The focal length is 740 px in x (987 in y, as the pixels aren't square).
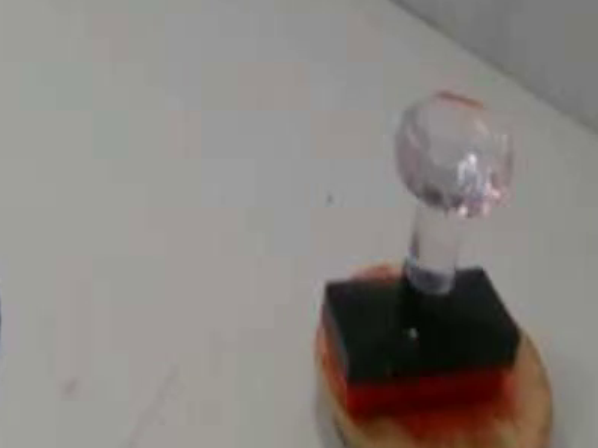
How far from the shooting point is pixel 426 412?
21.9 centimetres

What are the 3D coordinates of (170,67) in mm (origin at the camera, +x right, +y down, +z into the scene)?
(-62, -56, 346)

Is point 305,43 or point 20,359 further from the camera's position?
point 305,43

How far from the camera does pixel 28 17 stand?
35.9cm

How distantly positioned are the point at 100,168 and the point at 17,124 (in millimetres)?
44

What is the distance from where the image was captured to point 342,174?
30.6cm

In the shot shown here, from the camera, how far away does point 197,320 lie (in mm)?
243

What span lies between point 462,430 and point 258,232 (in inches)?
3.75

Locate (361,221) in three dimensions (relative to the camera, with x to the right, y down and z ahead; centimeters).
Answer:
(2.4, -0.1, 28.8)

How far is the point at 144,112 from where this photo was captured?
31.8 centimetres

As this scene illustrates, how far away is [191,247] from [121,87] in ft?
0.30

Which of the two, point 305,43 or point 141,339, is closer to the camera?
point 141,339

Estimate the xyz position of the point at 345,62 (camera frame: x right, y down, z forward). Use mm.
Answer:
(23, -61, 369)

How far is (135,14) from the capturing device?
0.38m

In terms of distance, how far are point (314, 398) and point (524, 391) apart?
0.208 ft

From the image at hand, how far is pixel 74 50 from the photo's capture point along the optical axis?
0.35 meters

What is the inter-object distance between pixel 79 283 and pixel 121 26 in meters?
0.15

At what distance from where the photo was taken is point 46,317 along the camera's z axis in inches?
9.24

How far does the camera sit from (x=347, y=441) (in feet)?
0.71

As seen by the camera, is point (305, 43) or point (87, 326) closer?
point (87, 326)

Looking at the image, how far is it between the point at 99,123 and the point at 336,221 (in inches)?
4.19
